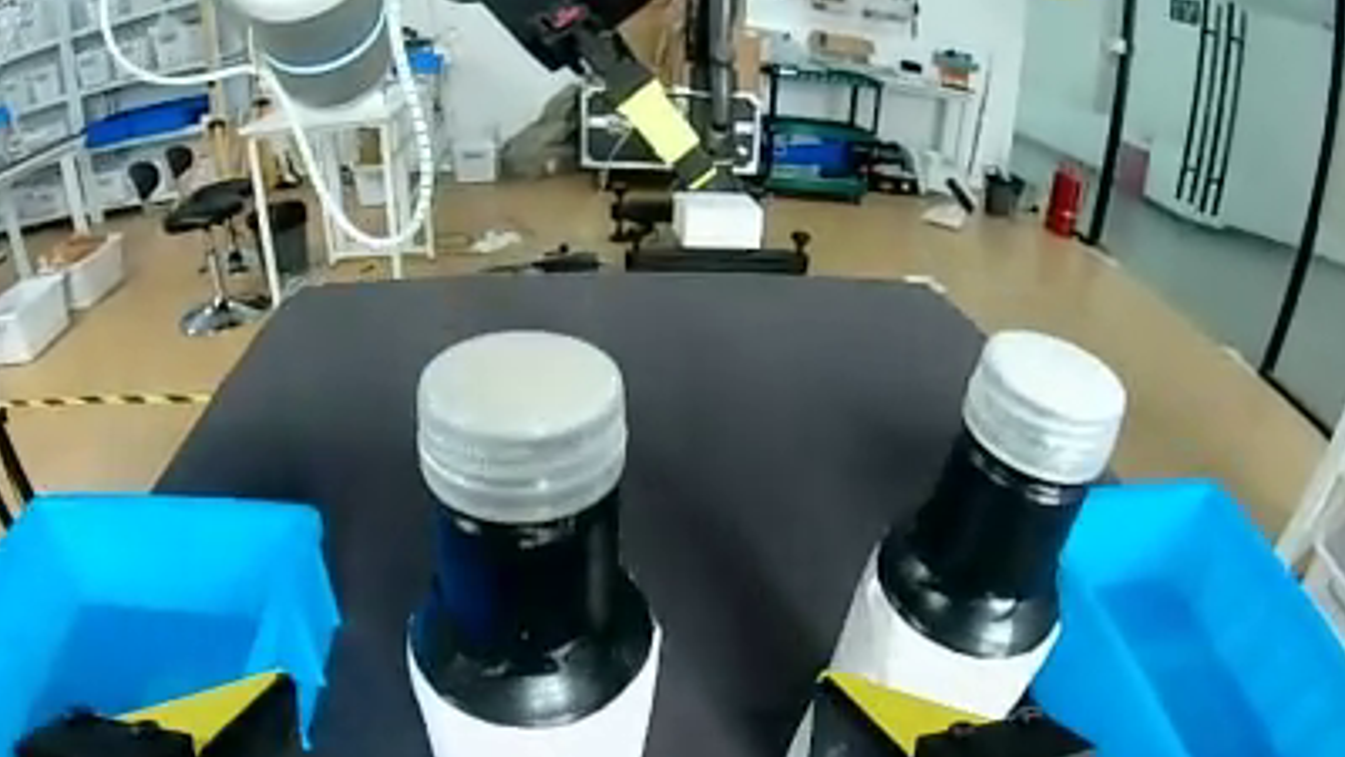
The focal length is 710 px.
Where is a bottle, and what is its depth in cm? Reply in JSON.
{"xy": [532, 634], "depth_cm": 14.1}
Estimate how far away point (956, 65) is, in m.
3.834
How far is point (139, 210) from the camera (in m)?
3.712
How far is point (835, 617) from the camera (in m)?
0.337
